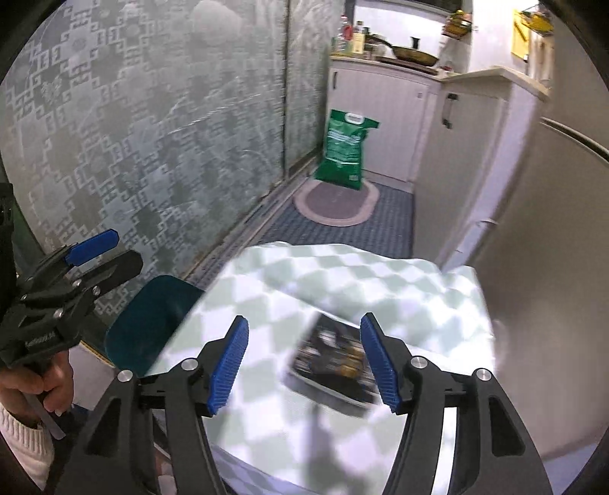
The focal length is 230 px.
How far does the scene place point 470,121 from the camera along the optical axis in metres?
0.388

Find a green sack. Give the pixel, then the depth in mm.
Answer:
(346, 150), 1148 mm

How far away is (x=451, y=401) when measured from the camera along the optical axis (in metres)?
0.059

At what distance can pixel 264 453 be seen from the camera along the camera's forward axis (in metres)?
0.113

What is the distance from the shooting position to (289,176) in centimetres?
105.2

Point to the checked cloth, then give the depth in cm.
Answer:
(381, 282), 22.5 cm

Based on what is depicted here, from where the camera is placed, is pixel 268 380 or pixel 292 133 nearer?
pixel 268 380

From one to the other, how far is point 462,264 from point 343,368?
467 mm

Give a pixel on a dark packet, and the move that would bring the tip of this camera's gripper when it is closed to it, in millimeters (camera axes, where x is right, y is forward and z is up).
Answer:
[335,358], offset (22, 25, -36)

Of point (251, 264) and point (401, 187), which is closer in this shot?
point (251, 264)

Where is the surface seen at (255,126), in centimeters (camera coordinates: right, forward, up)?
(-15.8, 66.7, 42.4)

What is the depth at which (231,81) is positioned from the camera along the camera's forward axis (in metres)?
0.473

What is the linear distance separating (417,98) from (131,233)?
130.0 cm

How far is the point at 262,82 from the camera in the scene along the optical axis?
23.25 inches

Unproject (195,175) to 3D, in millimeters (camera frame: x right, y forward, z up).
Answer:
(-271, 519, 205)

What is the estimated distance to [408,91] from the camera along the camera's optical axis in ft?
2.869

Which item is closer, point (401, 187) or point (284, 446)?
point (284, 446)

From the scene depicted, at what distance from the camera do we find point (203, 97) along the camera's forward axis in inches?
16.62

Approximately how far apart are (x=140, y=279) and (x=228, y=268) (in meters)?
0.372

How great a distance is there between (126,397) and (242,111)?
2.361ft
